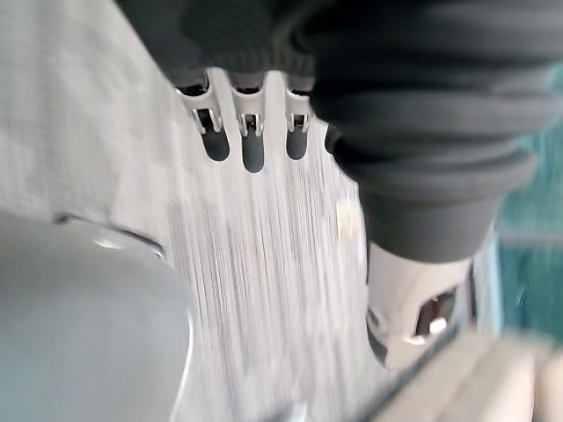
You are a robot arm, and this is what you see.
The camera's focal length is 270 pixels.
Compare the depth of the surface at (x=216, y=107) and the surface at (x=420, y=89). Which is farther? Farther: the surface at (x=216, y=107)
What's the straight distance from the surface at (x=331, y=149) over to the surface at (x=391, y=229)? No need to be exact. About 1 inch.
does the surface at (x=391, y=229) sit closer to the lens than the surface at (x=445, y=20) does nope
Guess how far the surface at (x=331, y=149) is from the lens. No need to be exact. Maybe 3 inches.
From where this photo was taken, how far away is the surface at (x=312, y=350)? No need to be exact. It's 33 inches away.
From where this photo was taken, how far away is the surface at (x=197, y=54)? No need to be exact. Roughly 3 inches from the viewpoint.
